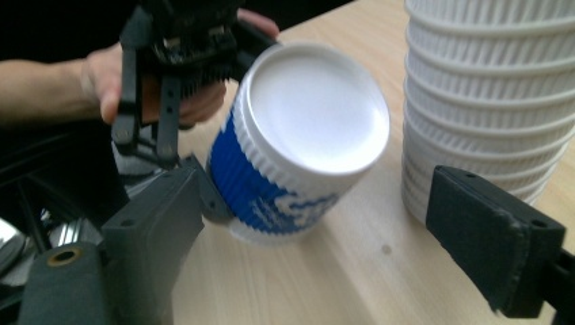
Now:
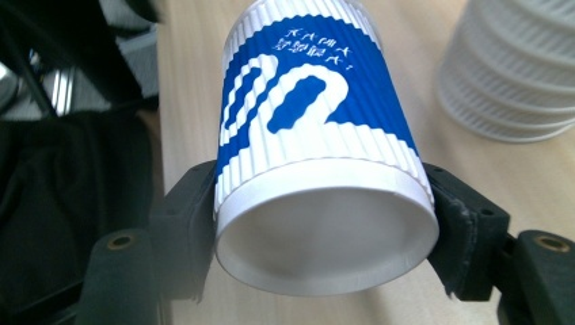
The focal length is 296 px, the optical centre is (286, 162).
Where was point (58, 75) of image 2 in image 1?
[66, 227]
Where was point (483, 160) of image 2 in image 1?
hidden
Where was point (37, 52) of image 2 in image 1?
[48, 210]
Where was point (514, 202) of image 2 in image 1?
hidden
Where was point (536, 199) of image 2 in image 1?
hidden
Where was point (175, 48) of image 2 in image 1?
hidden
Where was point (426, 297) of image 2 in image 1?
out of view
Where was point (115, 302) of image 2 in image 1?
on the gripper
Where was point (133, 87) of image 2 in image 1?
hidden
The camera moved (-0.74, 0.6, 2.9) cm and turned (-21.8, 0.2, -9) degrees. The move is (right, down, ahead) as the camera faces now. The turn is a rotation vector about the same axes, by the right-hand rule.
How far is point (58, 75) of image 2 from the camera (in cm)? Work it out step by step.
Same point in image 1: (66, 227)
Lens distortion: small
Without the rotation = (66, 227) rotated by (21.8, -0.2, 9) degrees = (63, 77)
Disparity in x = 63 - 58 = 5 px, too small to triangulate
Estimated depth ≈ 110.7 cm
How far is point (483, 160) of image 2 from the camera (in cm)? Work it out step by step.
Same point in image 1: hidden, so can't triangulate
Estimated depth ≈ 16.1 cm
